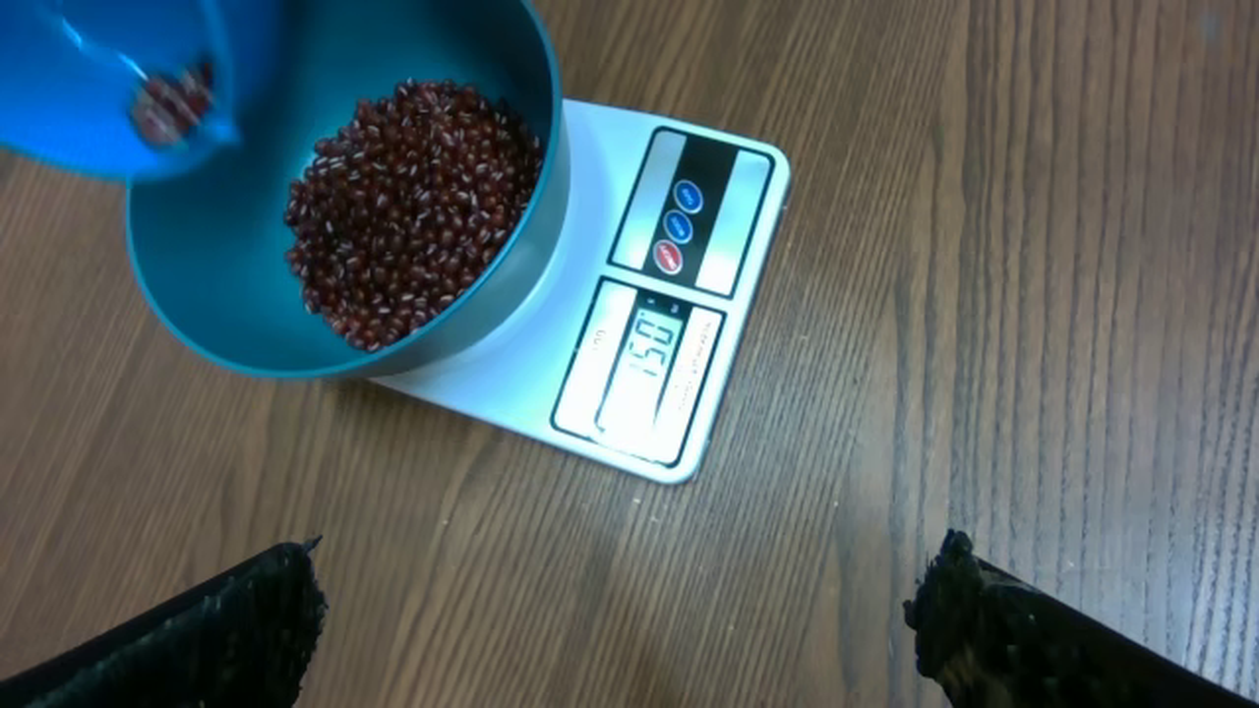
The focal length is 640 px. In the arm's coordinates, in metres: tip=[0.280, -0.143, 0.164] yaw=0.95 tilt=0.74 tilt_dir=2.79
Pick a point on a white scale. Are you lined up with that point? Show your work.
White scale: pixel (597, 374)
Going straight down, the gripper lands at: (728, 542)
Offset right in the image ≈ -0.050 m
Offset up in the image ≈ 0.067 m
Image right, in the arm's axes = (cos(yaw), sin(yaw)) = (cos(0.95), sin(0.95)) = (0.582, 0.813)
Image up, in the arm's axes = (-sin(yaw), cos(yaw)) = (-0.813, 0.582)
Move = offset right × image right + offset up × image up = -0.050 × (0.582, 0.813) + 0.067 × (-0.813, 0.582) = (-0.084, -0.002) m
New position = tip + move = (0.280, -0.143) + (-0.084, -0.002) = (0.196, -0.145) m
Distance to move = √((-0.084)² + (-0.002)²) = 0.084 m
Lined up (within 0.02 m)? 0.084 ≥ 0.02, so no
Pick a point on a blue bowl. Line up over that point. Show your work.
Blue bowl: pixel (207, 233)
Going straight down, the gripper lands at: (728, 542)
Offset right in the image ≈ -0.196 m
Offset up in the image ≈ 0.117 m
Image right, in the arm's axes = (cos(yaw), sin(yaw)) = (cos(0.95), sin(0.95)) = (0.582, 0.813)
Image up, in the arm's axes = (-sin(yaw), cos(yaw)) = (-0.813, 0.582)
Move = offset right × image right + offset up × image up = -0.196 × (0.582, 0.813) + 0.117 × (-0.813, 0.582) = (-0.209, -0.091) m
New position = tip + move = (0.280, -0.143) + (-0.209, -0.091) = (0.071, -0.234) m
Distance to move = √((-0.209)² + (-0.091)²) = 0.228 m
Lined up already (within 0.02 m)? 0.228 ≥ 0.02, so no
